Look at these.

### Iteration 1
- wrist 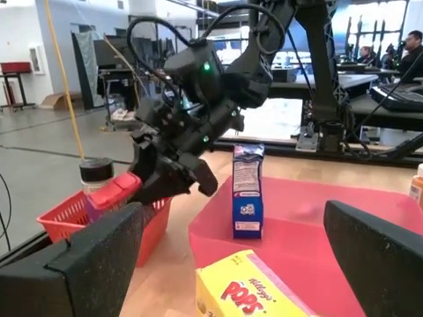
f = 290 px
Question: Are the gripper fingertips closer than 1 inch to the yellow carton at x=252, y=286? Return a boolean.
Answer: False


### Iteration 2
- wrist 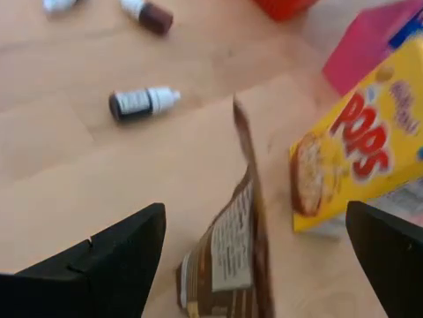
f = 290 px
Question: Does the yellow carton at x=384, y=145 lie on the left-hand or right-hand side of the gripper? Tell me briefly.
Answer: Pretty sure it's right.

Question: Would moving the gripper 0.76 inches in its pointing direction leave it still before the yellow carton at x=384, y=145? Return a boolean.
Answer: True


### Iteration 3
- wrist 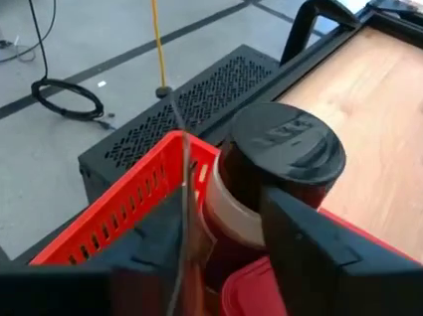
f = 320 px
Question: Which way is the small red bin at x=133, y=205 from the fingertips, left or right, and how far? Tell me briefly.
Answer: My estimate is 1.7 inches to the left.

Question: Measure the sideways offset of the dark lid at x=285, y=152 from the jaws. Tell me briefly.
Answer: My estimate is 0.8 inches to the right.


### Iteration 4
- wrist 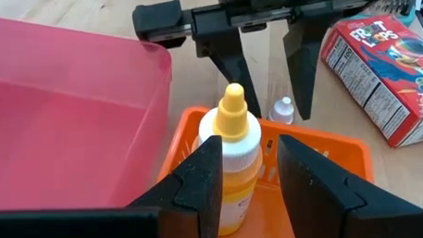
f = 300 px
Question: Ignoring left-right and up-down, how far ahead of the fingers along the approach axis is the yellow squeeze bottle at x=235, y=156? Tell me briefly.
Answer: About 0.3 inches.

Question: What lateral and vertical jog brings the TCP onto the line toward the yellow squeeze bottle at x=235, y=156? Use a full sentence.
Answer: Move the gripper 0.2 inches to the left and 0.4 inches down.

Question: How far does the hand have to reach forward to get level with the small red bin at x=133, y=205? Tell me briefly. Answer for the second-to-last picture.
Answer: 2.0 inches in the pointing direction.

